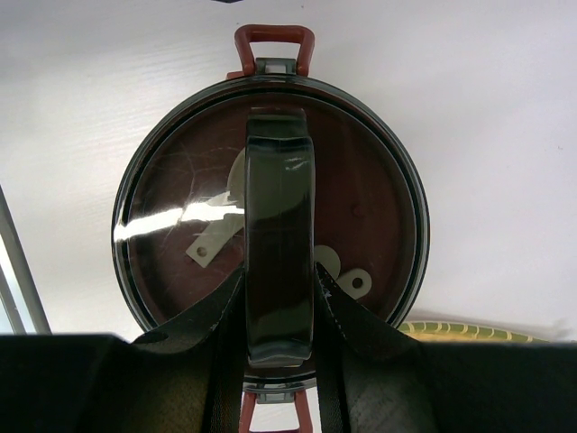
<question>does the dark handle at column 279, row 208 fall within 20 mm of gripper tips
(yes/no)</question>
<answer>No</answer>
